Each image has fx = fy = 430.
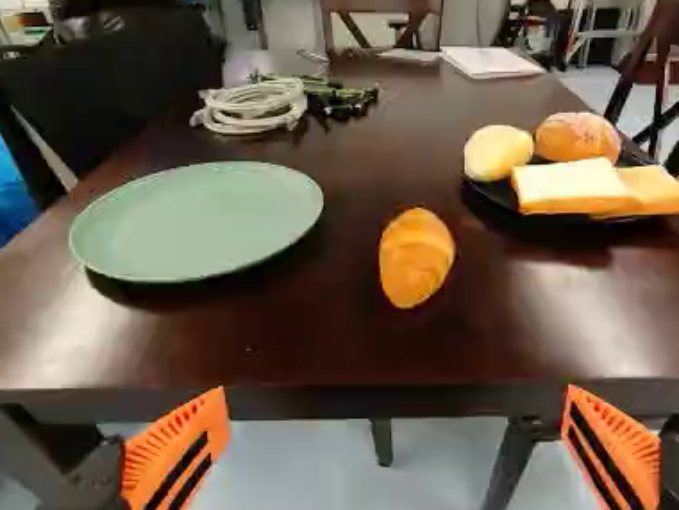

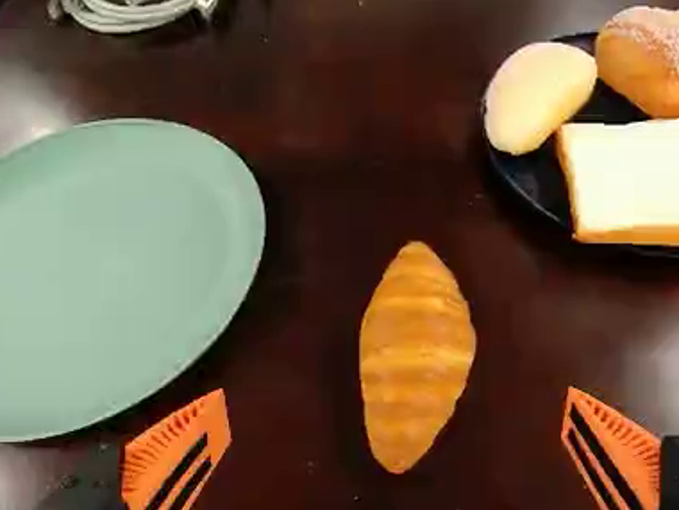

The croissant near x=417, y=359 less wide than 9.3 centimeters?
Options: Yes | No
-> Yes
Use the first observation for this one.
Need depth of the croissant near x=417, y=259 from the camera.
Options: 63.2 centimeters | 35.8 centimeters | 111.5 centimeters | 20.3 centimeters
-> 35.8 centimeters
